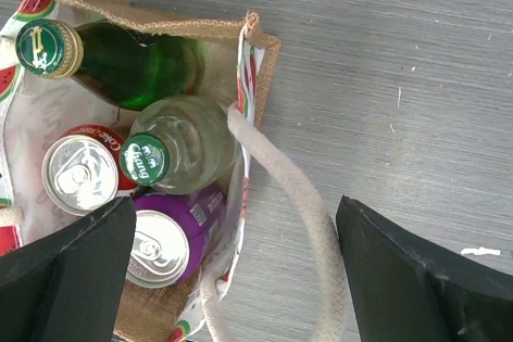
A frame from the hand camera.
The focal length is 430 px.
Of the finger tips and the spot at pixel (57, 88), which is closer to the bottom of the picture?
the finger tips

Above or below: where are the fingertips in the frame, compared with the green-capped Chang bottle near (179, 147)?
below

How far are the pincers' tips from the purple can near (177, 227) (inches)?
approximately 5.2 in

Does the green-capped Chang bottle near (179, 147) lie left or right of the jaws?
left

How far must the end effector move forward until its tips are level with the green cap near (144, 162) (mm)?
approximately 53 mm

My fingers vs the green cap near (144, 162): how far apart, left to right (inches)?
left by 1.8 in

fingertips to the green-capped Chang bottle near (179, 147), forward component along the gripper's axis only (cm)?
approximately 7.3 cm

